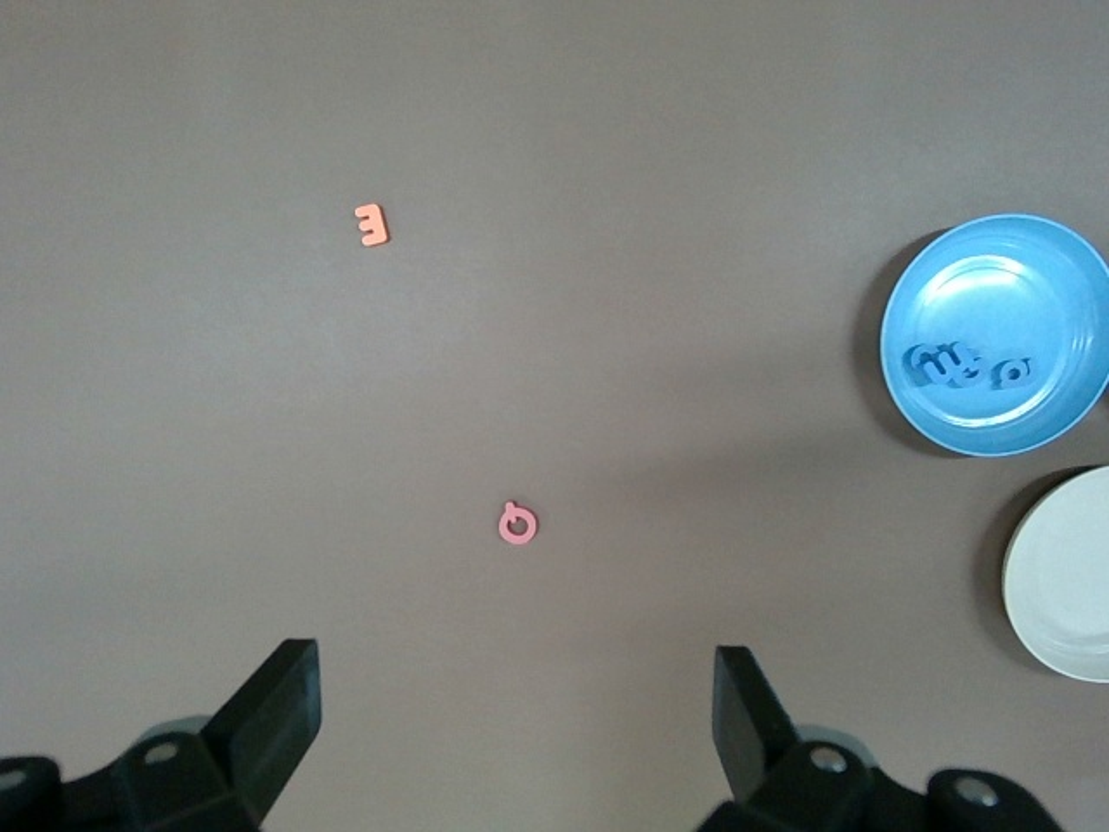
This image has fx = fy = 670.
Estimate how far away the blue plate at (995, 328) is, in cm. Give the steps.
Real size: about 19.6 cm
Edge pixels: (994, 217), (994, 455)
Apparent size = 455 - 217 = 238 px
Distance from the camera = focal length * real size / apparent size = 670 * 19.6 / 238 = 55.2 cm
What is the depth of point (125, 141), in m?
0.549
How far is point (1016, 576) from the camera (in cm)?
59.2
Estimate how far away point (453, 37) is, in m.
0.538
